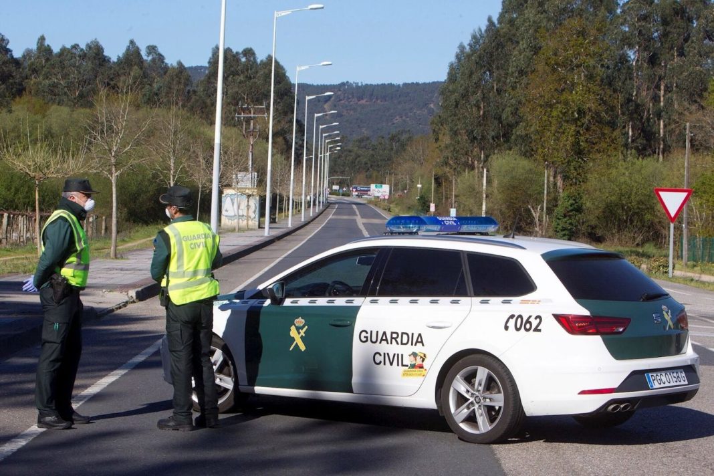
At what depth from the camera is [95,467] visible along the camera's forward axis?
5719 mm

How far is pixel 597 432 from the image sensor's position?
7055 millimetres

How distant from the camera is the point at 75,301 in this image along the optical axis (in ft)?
22.1

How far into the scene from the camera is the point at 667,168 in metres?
55.4

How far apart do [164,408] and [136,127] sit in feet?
144

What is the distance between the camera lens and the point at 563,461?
607cm

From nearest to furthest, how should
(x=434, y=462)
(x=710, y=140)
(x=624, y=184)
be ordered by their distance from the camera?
1. (x=434, y=462)
2. (x=710, y=140)
3. (x=624, y=184)

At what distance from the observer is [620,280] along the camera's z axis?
648cm

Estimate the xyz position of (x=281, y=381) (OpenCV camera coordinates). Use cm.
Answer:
(-61, 117, 712)

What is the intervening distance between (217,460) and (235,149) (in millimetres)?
63720

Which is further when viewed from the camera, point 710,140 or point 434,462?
point 710,140

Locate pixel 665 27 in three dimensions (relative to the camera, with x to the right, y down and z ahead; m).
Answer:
(23.60, -16.13, 66.88)

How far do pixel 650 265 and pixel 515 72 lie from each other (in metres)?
30.9

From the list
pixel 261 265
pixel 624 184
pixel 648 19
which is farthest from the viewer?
pixel 648 19

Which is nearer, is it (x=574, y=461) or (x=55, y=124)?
(x=574, y=461)

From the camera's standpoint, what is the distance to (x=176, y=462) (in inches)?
231

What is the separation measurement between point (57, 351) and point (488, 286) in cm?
329

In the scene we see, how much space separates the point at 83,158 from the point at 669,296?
27.6m

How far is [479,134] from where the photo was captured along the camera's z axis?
7025 cm

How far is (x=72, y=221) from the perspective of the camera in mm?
6727

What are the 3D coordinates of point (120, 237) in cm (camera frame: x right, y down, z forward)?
(-1224, -2, 4528)

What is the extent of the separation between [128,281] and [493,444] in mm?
13209

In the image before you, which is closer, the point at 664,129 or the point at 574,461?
the point at 574,461
